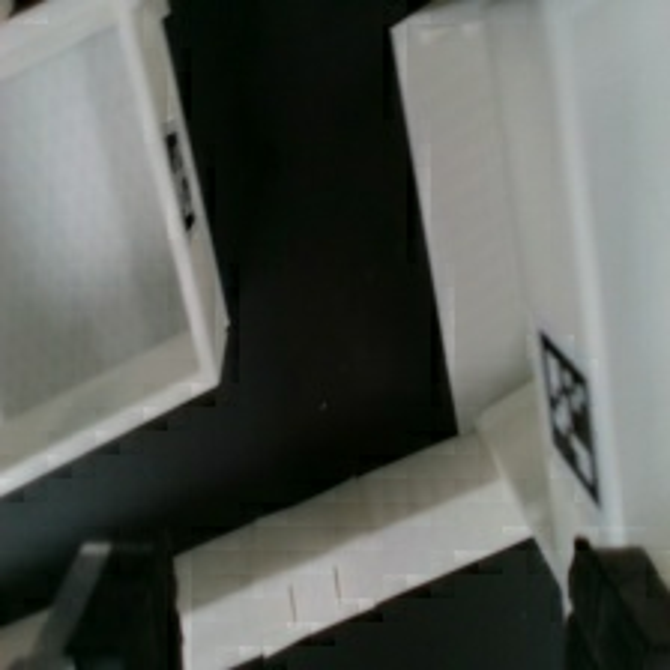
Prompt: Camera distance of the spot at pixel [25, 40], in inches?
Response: About 6.0 in

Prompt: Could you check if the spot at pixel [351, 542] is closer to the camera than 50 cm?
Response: Yes

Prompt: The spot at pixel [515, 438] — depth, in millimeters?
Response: About 218 mm

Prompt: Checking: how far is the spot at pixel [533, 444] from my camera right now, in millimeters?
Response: About 214 mm

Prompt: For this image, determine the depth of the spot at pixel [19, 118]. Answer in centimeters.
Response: About 18.8 cm

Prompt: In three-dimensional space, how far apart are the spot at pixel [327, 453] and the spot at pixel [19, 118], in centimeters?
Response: About 15.2 cm

